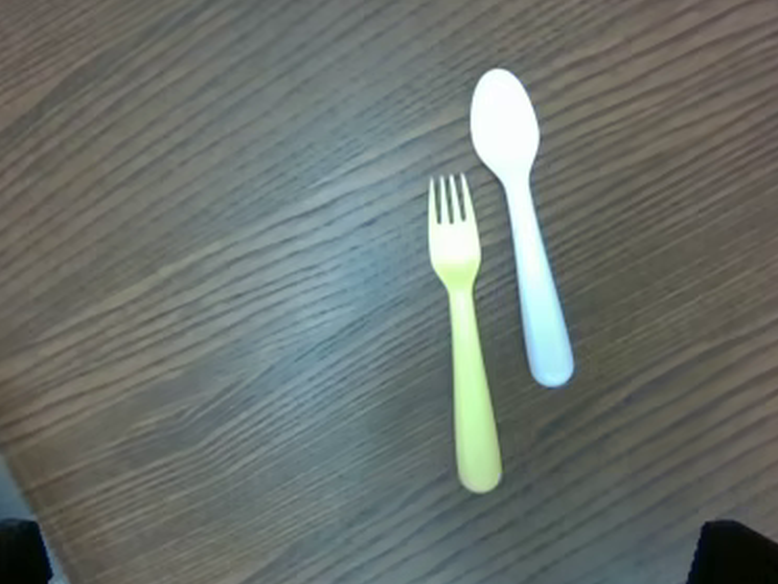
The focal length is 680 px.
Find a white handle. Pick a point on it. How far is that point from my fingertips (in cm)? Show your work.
Where the fingertips would meet: pixel (356, 560), depth ~ 9.5 cm
White handle: pixel (542, 312), depth ~ 34.2 cm
Ahead = object depth - fingertip depth = 34.2 - 9.5 = 24.7 cm
Right of the fingertips ~ 9.3 cm
Down from the fingertips ~ -3.4 cm
Total distance = sqrt(ahead**2 + right**2 + down**2) = sqrt(24.7**2 + 9.3**2 + (-3.4)**2) = 26.6 cm
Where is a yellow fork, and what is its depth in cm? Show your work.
Position in the image: (454, 237)
Edges: (446, 179), (485, 490)
Apparent size = sqrt((485 - 446)**2 + (490 - 179)**2) = 313 px
True size ~ 16.2 cm
Depth = focal length * true size / apparent size = 680 * 16.2 / 313 = 35.2 cm
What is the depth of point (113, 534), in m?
0.371
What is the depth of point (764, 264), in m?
0.339
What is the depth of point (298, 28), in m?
0.358
